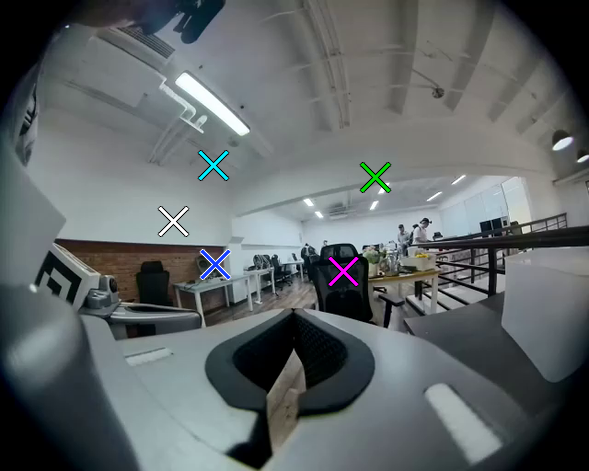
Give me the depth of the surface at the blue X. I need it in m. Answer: 2.81
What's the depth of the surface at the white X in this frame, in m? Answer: 1.98
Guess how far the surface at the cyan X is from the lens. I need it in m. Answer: 2.73
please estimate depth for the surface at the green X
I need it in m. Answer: 2.13
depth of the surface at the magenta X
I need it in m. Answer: 1.18
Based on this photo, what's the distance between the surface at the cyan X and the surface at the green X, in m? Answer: 3.43
